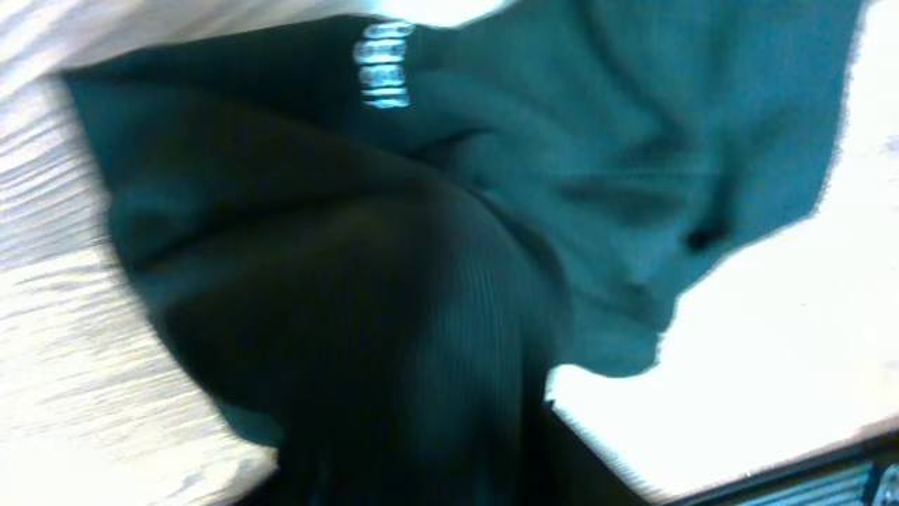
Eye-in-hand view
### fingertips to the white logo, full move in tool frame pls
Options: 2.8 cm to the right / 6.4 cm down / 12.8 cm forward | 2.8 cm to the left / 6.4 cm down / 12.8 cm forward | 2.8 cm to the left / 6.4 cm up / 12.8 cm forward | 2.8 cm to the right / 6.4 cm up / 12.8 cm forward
2.8 cm to the left / 6.4 cm up / 12.8 cm forward

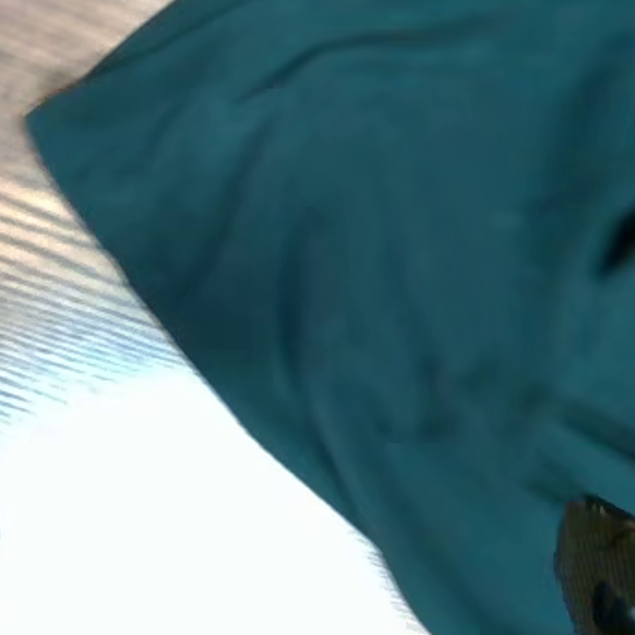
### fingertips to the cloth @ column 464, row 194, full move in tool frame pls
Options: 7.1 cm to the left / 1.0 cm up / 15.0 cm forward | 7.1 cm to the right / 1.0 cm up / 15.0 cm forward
7.1 cm to the right / 1.0 cm up / 15.0 cm forward

